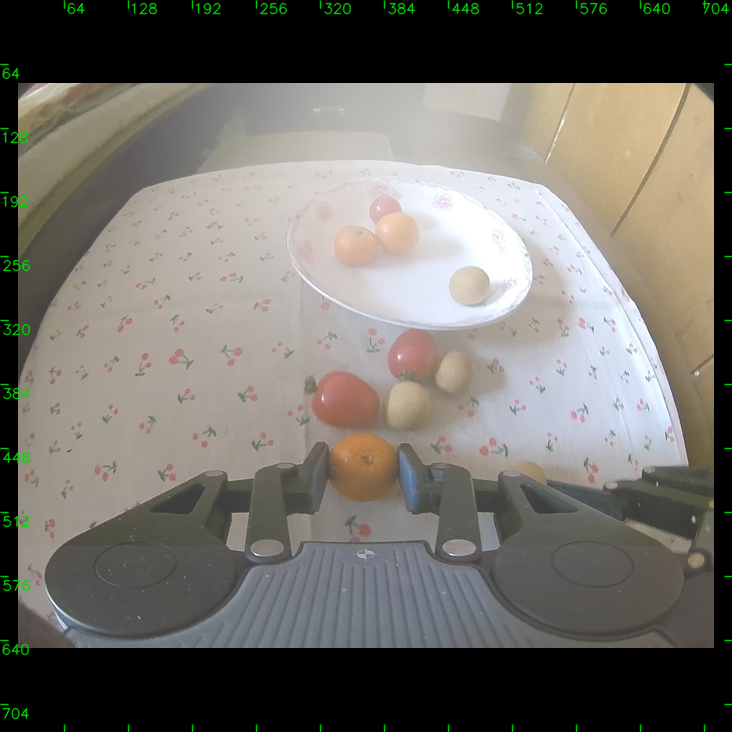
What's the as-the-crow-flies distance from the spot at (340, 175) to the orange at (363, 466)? About 0.32 meters.
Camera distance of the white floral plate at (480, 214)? That's 0.25 meters.
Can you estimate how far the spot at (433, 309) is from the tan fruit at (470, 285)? Estimated: 0.03 meters.
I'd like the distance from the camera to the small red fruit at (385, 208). 0.24 meters, roughly.
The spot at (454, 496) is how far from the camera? Depth: 0.08 meters.
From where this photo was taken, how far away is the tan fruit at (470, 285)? That's 0.20 meters.
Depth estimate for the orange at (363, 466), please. Roughly 0.14 meters.
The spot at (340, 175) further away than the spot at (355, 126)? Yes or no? no
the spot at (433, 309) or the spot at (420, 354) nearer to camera That's the spot at (420, 354).
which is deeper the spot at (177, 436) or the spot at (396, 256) The more distant is the spot at (396, 256).
